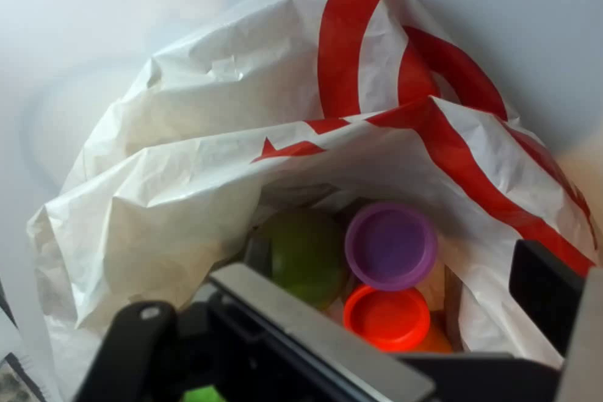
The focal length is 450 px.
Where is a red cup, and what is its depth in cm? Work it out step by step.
Position in the image: (384, 315)
Endpoints: (343, 315), (430, 321)
Size in the image = sqrt((430 - 343)^2 + (321 - 315)^2) = 87 px
Physical size: about 5.1 cm
Depth = focal length * physical size / size in the image = 450 * 5.1 / 87 = 26.4 cm
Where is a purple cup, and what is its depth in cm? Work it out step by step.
Position in the image: (389, 238)
Endpoints: (345, 246), (436, 246)
Size in the image = 436 - 345 = 91 px
Physical size: about 4.9 cm
Depth = focal length * physical size / size in the image = 450 * 4.9 / 91 = 24.2 cm
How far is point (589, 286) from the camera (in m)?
0.113
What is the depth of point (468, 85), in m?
0.230
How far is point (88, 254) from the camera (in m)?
0.211
